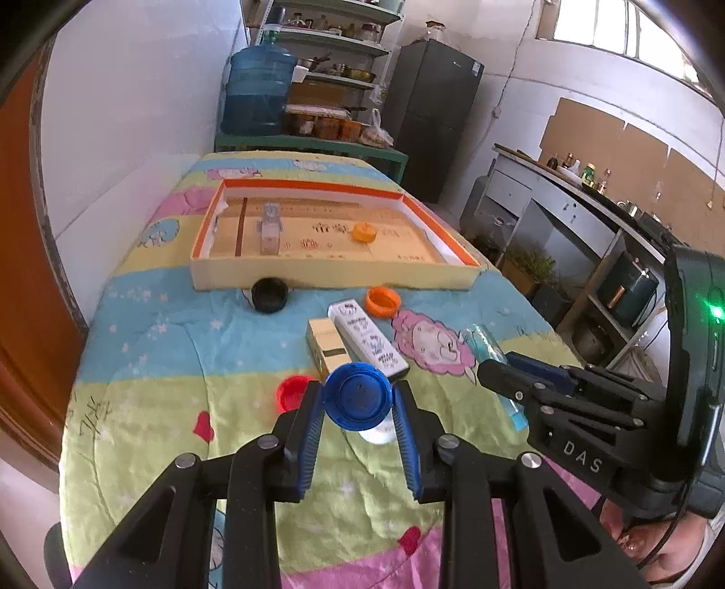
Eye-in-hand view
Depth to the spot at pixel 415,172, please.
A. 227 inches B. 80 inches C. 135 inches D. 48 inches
B.
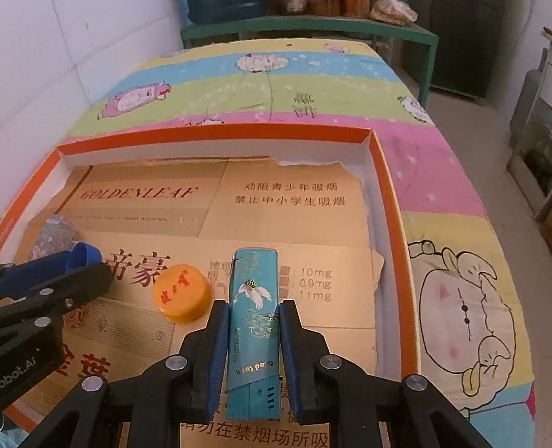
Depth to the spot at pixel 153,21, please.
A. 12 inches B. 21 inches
B.
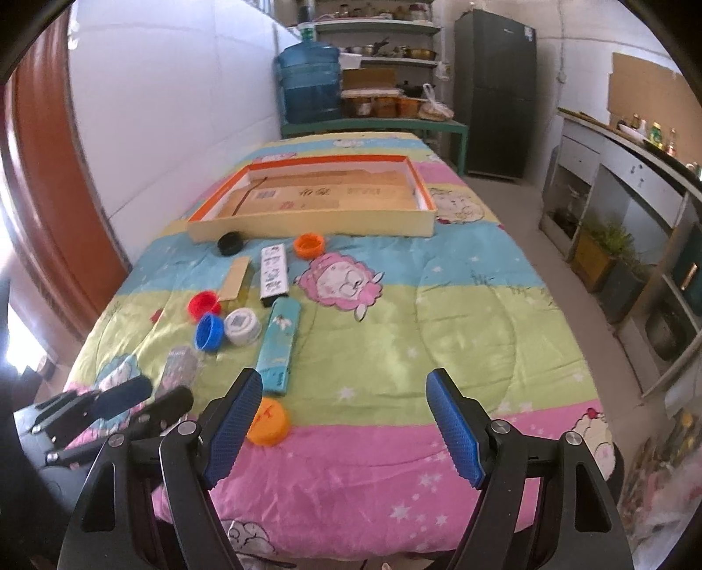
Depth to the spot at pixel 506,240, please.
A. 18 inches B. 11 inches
B.
